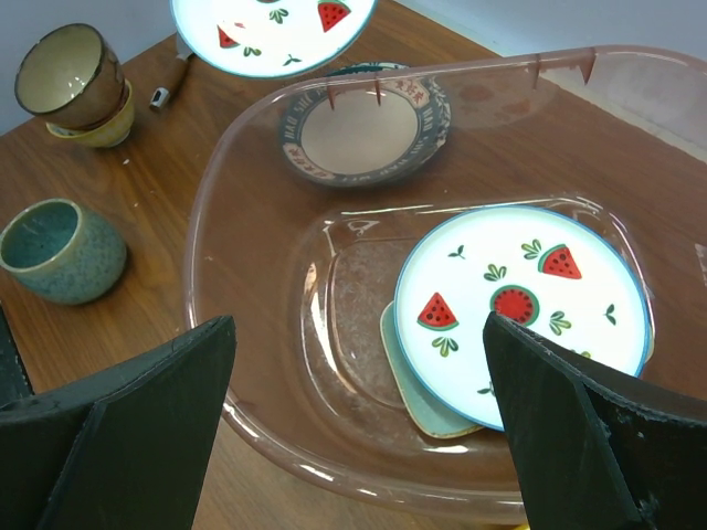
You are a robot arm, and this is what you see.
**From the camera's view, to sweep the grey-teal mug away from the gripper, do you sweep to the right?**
no

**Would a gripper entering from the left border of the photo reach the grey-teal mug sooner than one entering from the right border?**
yes

